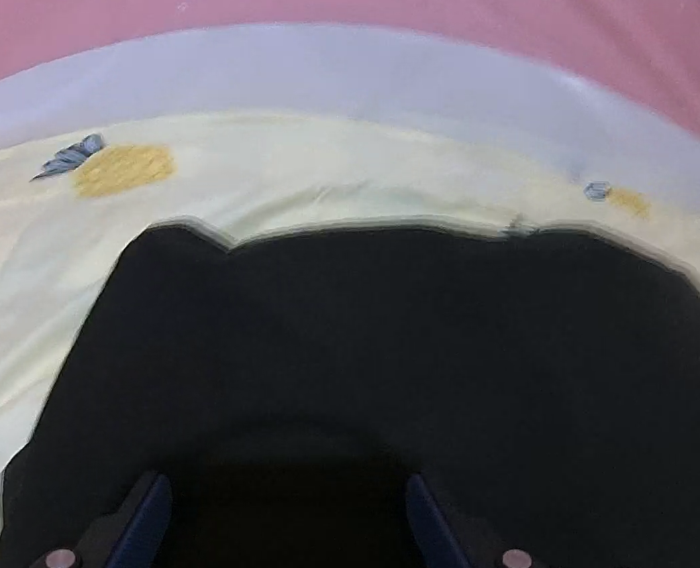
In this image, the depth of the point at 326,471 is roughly 4.5 in.
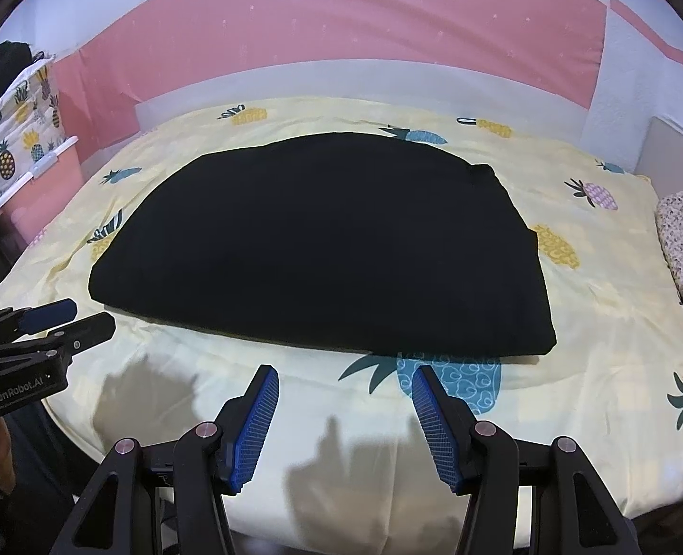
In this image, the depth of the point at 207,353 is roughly 10.2 in.
